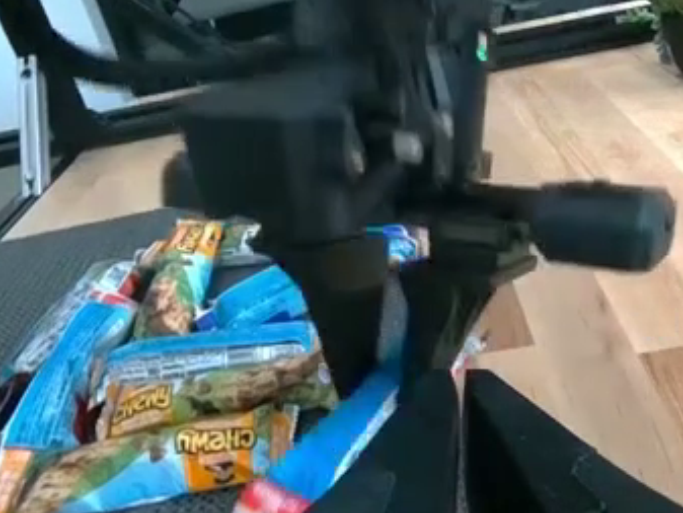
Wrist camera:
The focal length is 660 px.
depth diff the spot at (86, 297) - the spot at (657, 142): -0.077 m.
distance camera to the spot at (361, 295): 0.232 m.
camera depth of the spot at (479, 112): 0.210 m.
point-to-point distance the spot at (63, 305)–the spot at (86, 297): 0.014 m.
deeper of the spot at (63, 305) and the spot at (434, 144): The spot at (63, 305).
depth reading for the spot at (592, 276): 0.351 m.
